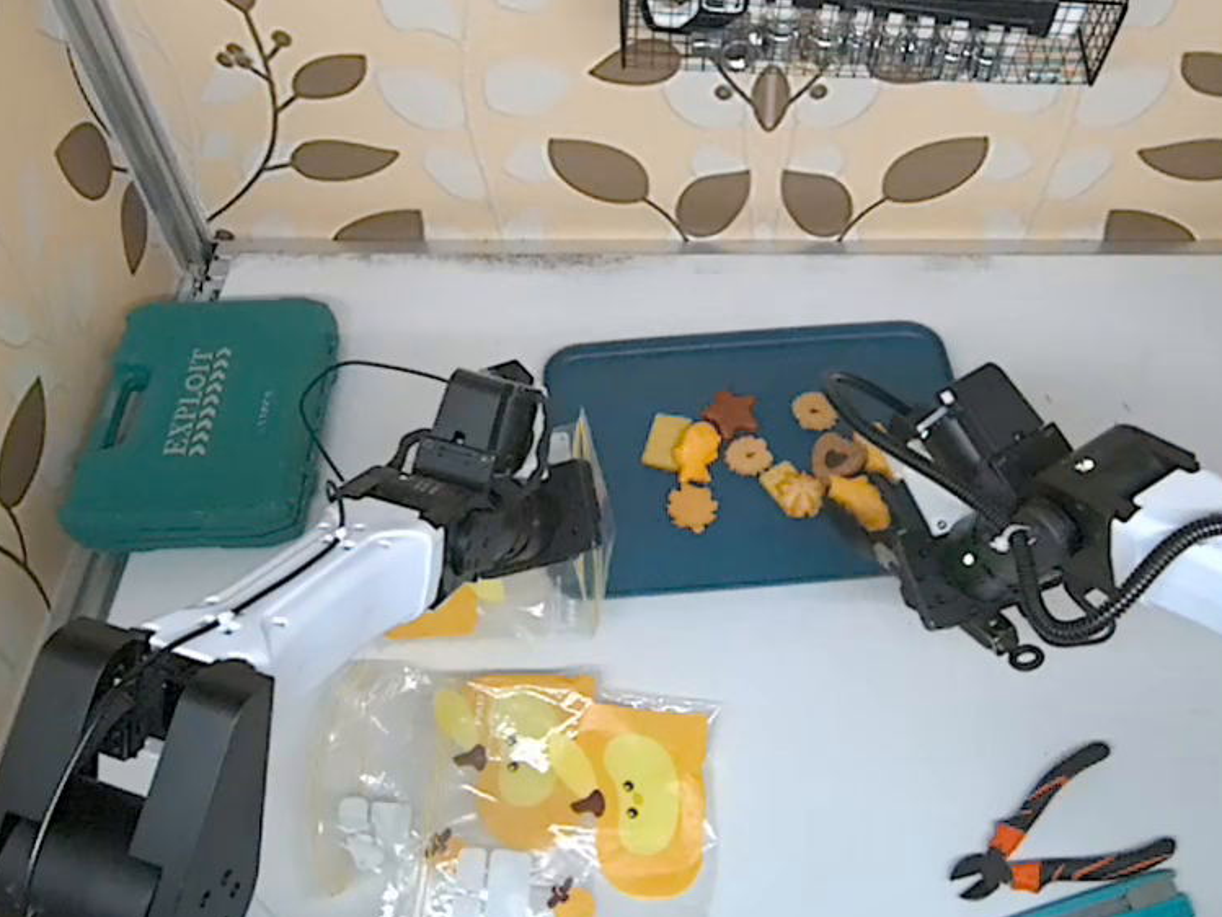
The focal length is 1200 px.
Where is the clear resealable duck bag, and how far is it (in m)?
(553, 604), 0.912 m
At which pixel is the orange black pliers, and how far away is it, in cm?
(1002, 865), 83.6 cm
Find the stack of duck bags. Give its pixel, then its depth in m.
(506, 811), 0.854 m
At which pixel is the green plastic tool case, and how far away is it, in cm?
(214, 415), 103.6 cm
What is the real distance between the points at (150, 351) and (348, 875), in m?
0.514
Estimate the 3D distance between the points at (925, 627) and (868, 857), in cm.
19.5
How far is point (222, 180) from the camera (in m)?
1.219
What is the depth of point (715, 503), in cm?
102.2
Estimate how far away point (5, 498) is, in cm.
95.5
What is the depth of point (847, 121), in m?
1.152
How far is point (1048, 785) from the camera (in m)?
0.867
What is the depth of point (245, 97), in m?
1.124
